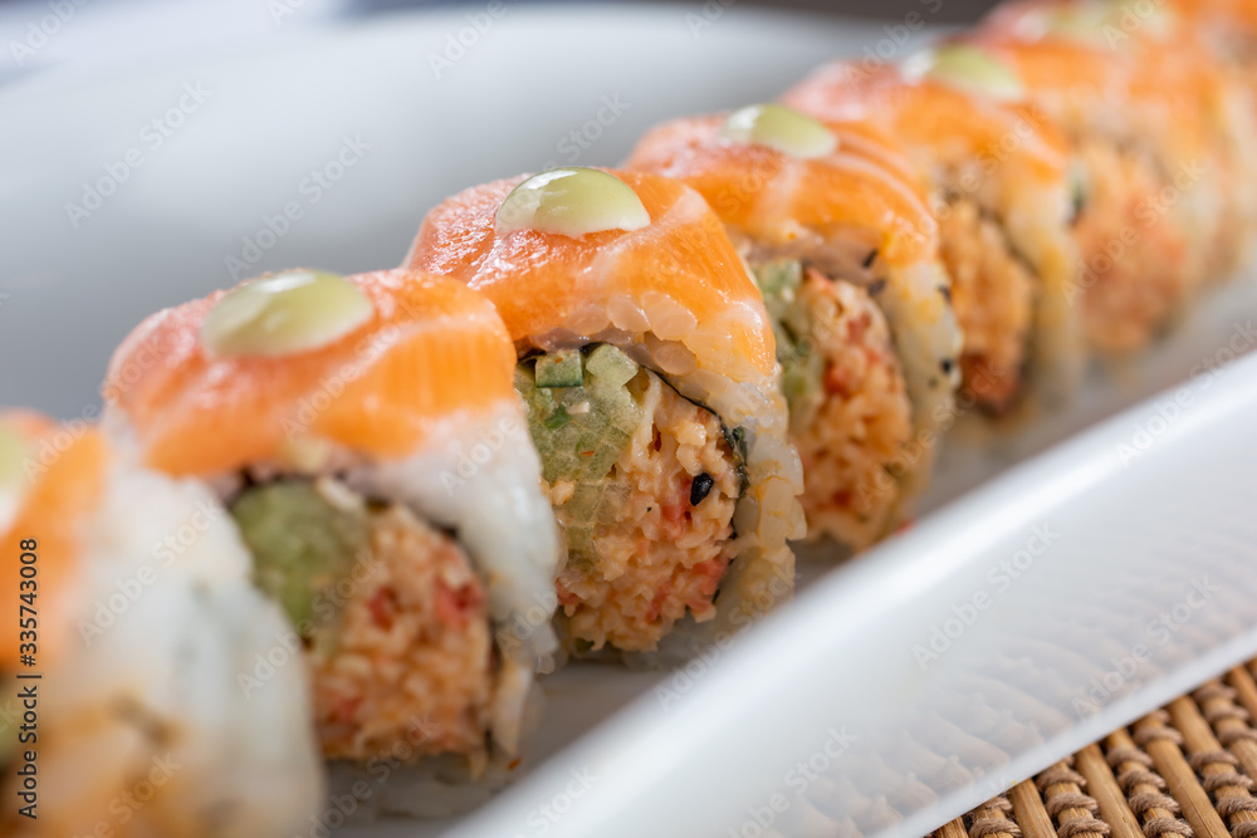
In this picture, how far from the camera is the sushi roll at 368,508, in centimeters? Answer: 16.0
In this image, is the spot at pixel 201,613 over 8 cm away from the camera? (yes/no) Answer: yes
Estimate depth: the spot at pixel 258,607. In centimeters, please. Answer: 15.5
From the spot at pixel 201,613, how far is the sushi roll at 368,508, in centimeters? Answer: 1.7
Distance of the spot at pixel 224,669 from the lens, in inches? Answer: 6.1
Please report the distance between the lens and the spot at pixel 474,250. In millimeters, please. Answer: 179
